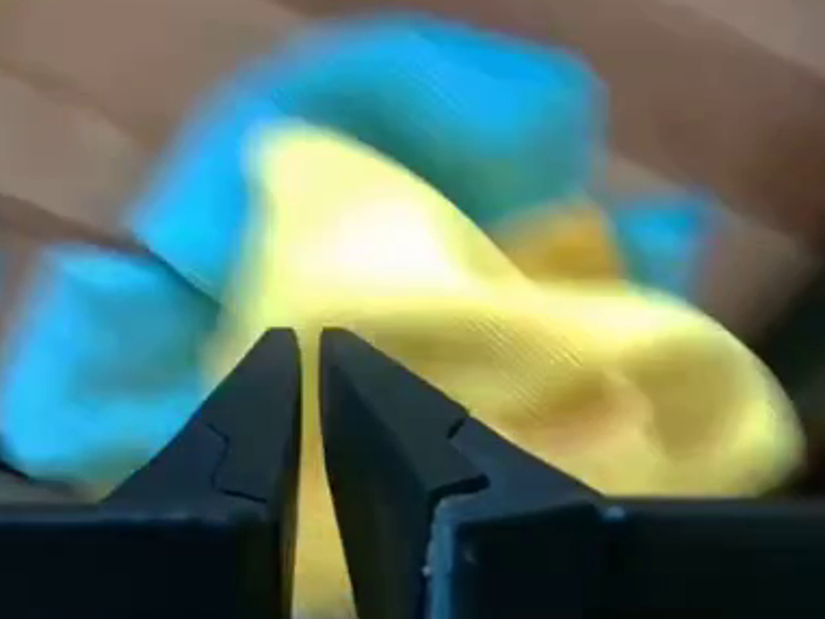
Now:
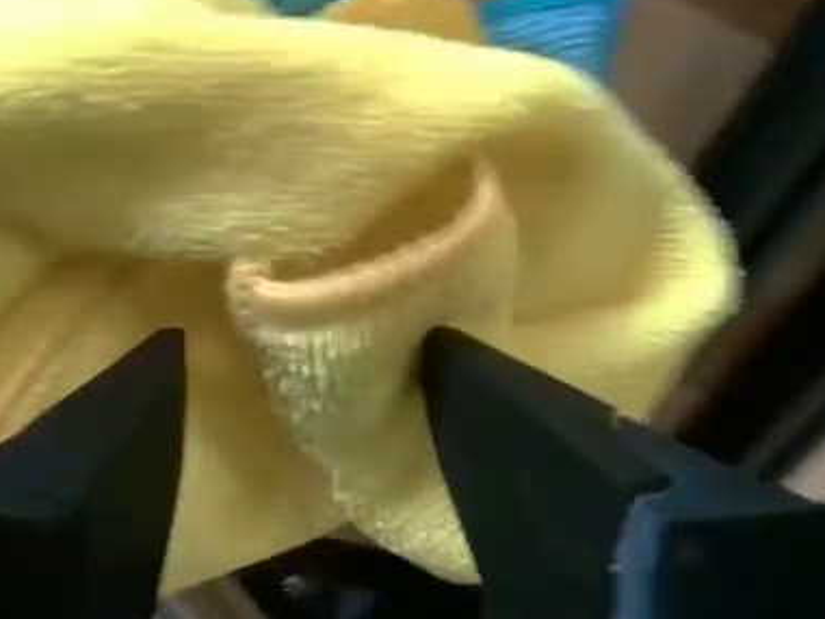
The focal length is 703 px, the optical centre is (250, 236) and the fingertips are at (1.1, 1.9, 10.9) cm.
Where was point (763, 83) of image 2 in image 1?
[808, 286]
